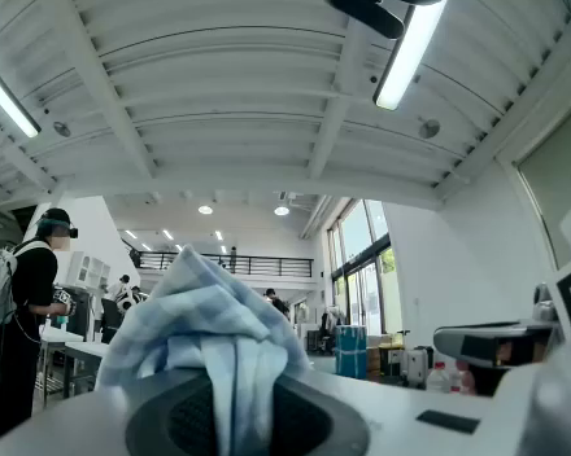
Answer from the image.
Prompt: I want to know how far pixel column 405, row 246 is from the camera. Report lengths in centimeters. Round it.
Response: 347 cm.

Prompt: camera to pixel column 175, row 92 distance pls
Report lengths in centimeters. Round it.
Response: 139 cm.

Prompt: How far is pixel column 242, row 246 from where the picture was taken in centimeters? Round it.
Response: 762 cm.

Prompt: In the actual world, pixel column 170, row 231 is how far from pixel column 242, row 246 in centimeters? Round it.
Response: 294 cm.

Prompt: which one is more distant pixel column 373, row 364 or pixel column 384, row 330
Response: Pixel column 384, row 330.

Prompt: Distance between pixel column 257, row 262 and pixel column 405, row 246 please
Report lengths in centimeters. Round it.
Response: 535 cm.

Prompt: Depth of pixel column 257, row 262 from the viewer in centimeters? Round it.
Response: 758 cm.

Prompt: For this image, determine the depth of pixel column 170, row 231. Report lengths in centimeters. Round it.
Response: 687 cm.

